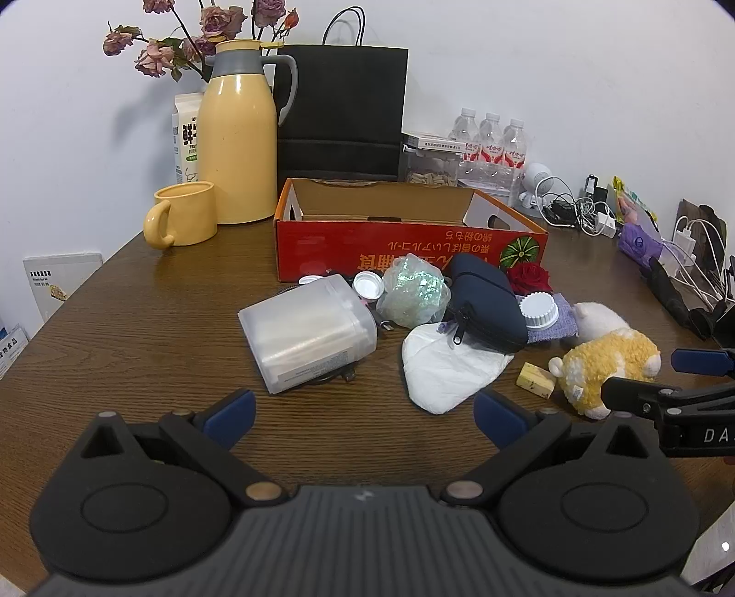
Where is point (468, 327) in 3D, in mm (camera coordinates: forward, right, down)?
(260, 81, 16)

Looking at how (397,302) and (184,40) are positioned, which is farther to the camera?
(184,40)

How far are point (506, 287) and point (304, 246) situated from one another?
0.207 m

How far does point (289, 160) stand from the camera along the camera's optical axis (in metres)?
0.611

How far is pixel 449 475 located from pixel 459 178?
666 millimetres

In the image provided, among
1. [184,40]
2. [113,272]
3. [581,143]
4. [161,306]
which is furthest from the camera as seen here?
[581,143]

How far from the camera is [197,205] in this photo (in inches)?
16.78

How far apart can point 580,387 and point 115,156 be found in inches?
39.51

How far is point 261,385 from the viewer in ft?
0.775

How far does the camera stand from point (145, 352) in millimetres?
250

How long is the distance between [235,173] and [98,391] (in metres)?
0.385

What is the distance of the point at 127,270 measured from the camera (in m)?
0.373

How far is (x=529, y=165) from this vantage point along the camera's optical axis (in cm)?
71.3

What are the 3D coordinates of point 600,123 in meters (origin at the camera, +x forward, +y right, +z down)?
(0.674, 0.647, -0.503)

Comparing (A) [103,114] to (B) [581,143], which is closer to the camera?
(A) [103,114]

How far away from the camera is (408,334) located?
0.908 feet

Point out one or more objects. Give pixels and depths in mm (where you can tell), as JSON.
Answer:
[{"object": "open red cardboard box", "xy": [414, 248]}, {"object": "translucent plastic case", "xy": [308, 331], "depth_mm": 221}, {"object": "yellow mug", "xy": [184, 216], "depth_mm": 420}, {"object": "white cloth", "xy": [450, 368], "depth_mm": 248}, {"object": "yellow thermos", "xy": [239, 138], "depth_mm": 452}, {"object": "black paper bag", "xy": [342, 110], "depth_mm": 572}]

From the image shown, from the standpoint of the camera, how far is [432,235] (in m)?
0.356
